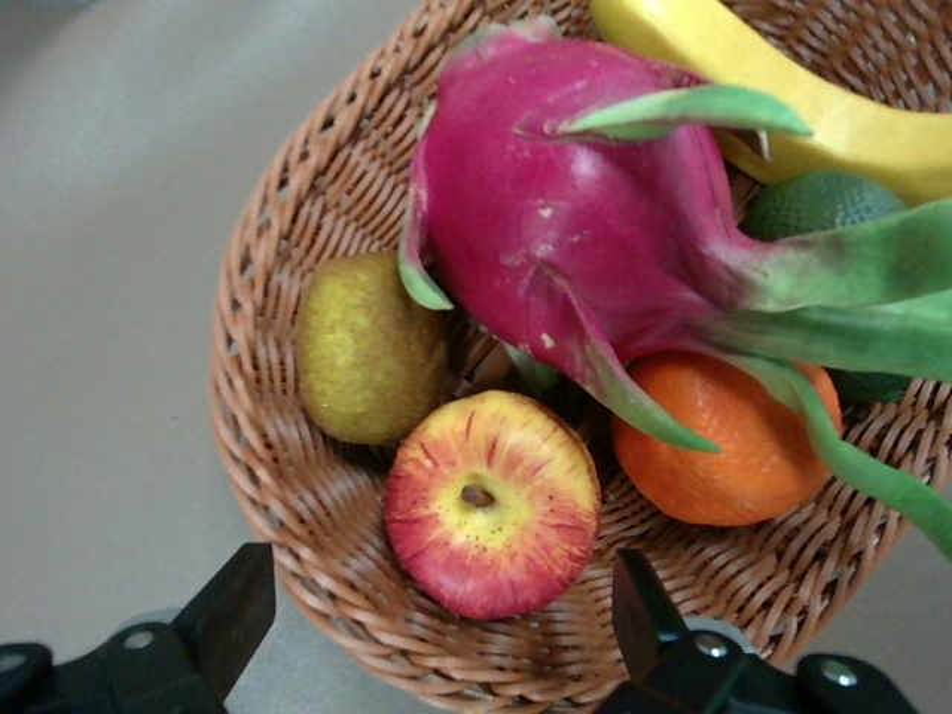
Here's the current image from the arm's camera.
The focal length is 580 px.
Prompt: Estimate the distance between the camera and the brownish-green oval fruit at (x=372, y=348). Use cm.
Response: 18.5

Prompt: Can you estimate how wide the brownish-green oval fruit at (x=372, y=348) actually is? Use cm.
Response: 5.1

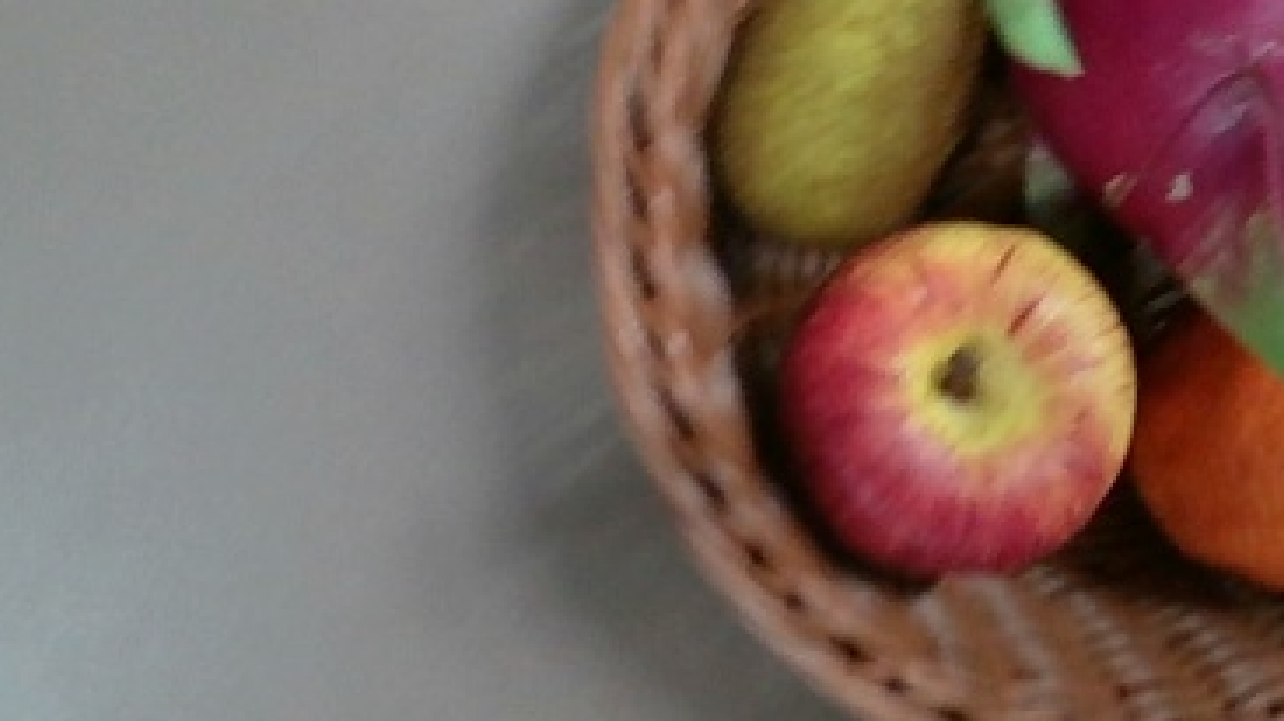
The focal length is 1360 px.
Prompt: Estimate the distance between the camera and the orange fruit at (x=1278, y=491). Use cm.
Response: 26.9

